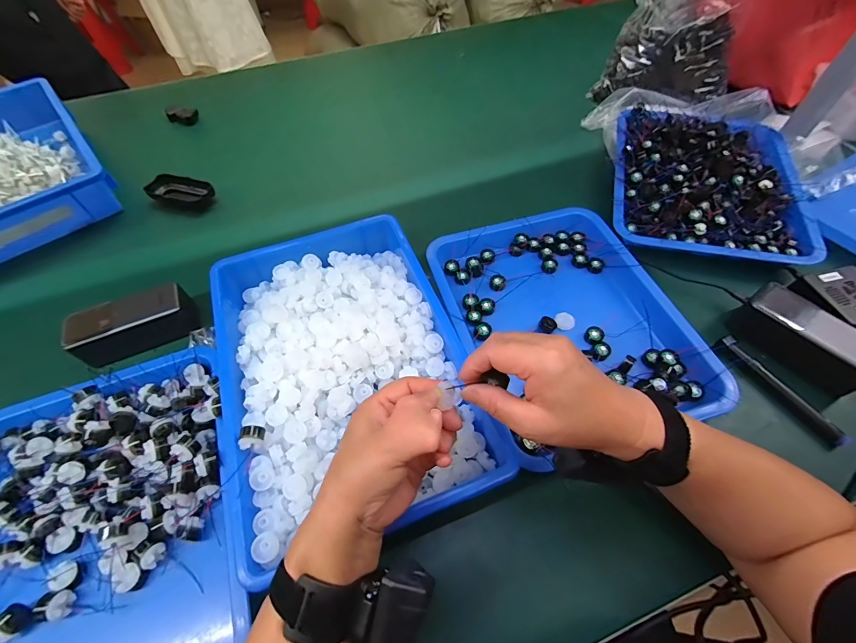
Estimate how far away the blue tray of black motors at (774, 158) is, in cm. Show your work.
Edges: (612, 218), (823, 238)
True span: about 32.4 cm
Span in pixels = sqrt((823 - 612)^2 + (238 - 218)^2) = 212 px
Focal length: about 370 px
Distance = focal length * true span / span in pixels = 370 * 32.4 / 212 = 56.5 cm
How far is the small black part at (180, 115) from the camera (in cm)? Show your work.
Edges: (165, 114), (199, 117)
True span: about 7.1 cm
Span in pixels = sqrt((199 - 165)^2 + (117 - 114)^2) = 34 px
Distance = focal length * true span / span in pixels = 370 * 7.1 / 34 = 77.3 cm
